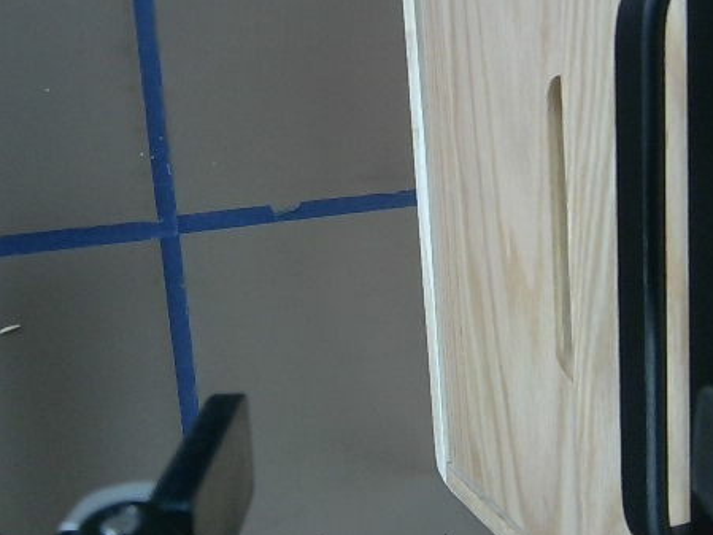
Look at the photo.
1. what is distance between the point at x=142, y=57 and the point at x=75, y=161
In cm, please.
about 6.1 cm
2. what is distance between the long black metal bar handle at x=642, y=256 and the point at x=61, y=96
In cm, please.
about 29.6 cm
3. what is distance between the point at x=613, y=524 and the point at x=167, y=418
In cm, please.
about 23.8 cm
4. what is distance between the point at x=501, y=127 and the point at x=501, y=173
In cm, please.
about 2.1 cm
5. How far does the point at x=167, y=418 lie from the point of view of this shot in cm?
about 40.7 cm
6. what depth is the long black metal bar handle at x=642, y=256 at
In cm, please.
about 18.1 cm
7. Camera-to-point at x=613, y=524 range in cm?
about 27.0 cm
